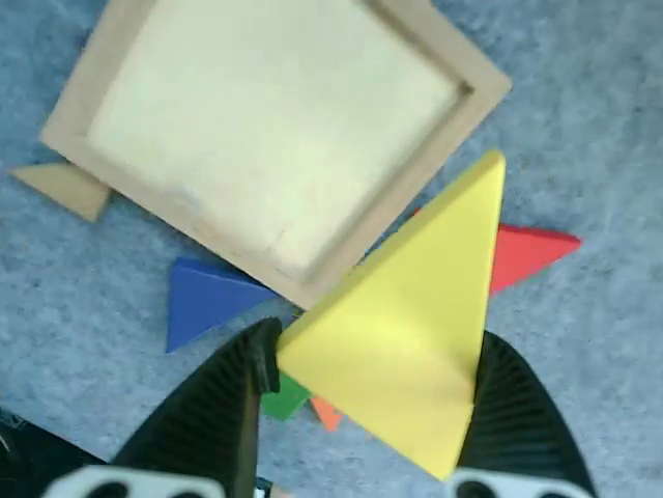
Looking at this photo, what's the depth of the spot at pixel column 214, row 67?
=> 168 mm
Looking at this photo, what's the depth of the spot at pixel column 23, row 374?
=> 236 mm
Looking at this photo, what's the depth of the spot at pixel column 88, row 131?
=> 172 mm
